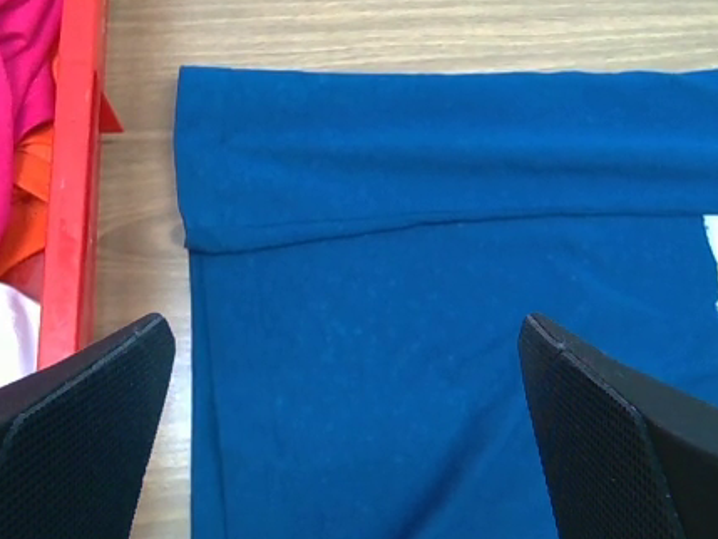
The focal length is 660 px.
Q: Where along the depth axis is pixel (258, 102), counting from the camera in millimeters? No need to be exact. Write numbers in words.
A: three hundred thirty-six millimetres
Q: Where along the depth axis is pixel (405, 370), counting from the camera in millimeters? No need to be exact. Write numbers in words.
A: three hundred sixteen millimetres
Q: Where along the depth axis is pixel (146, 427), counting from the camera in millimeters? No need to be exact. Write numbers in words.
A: one hundred thirty-six millimetres
